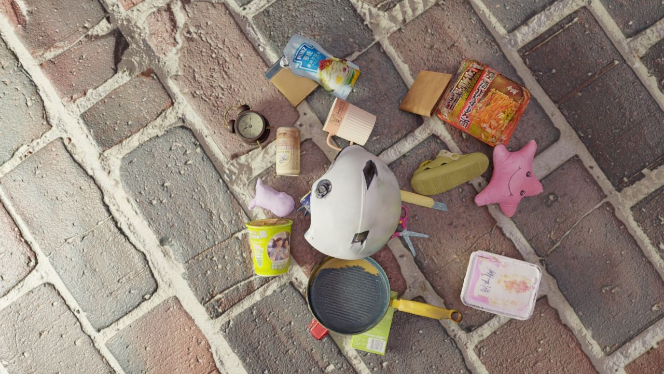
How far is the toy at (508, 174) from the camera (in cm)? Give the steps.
Opposite edges: (505, 146), (505, 215)
Real size ≈ 16.4 cm
Apparent size = 215 - 146 = 69 px
Focal length ≈ 480 px
Depth = focal length * real size / apparent size = 480 * 16.4 / 69 = 114.1 cm
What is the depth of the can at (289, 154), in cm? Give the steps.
Opposite edges: (288, 126), (287, 176)
Real size ≈ 12.0 cm
Apparent size = sqrt((288 - 287)^2 + (176 - 126)^2) = 50 px
Depth = focal length * real size / apparent size = 480 * 12.0 / 50 = 115.2 cm
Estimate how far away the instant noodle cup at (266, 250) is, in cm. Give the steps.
Opposite edges: (269, 218), (269, 276)
Real size ≈ 13.7 cm
Apparent size = 276 - 218 = 58 px
Depth = focal length * real size / apparent size = 480 * 13.7 / 58 = 113.4 cm
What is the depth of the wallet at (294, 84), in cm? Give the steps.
Opposite edges: (275, 61), (308, 95)
Real size ≈ 11.6 cm
Apparent size = sqrt((308 - 275)^2 + (95 - 61)^2) = 47 px
Depth = focal length * real size / apparent size = 480 * 11.6 / 47 = 118.5 cm
